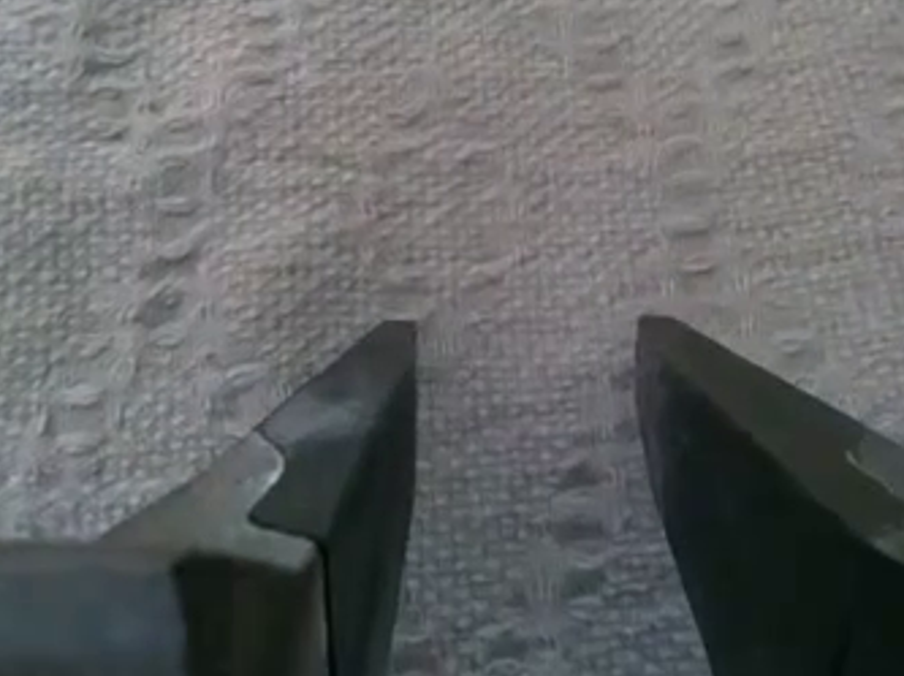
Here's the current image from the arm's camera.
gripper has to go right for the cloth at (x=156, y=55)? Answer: No
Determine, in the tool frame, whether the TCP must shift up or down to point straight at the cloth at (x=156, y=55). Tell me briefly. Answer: It's up.
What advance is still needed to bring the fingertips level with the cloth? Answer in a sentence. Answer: The cloth lies ahead of the gripper tips, along the gripper axis, by 0.032 meters.
